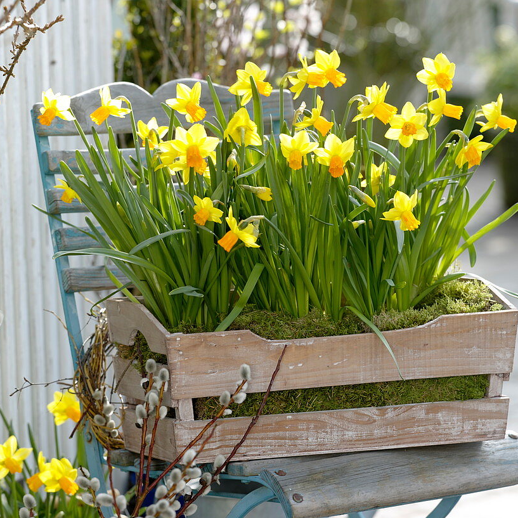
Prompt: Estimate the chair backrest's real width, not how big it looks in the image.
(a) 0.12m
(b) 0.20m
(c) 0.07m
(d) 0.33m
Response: d

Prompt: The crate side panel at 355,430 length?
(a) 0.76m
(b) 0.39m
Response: b

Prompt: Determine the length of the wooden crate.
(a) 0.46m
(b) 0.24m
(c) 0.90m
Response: a

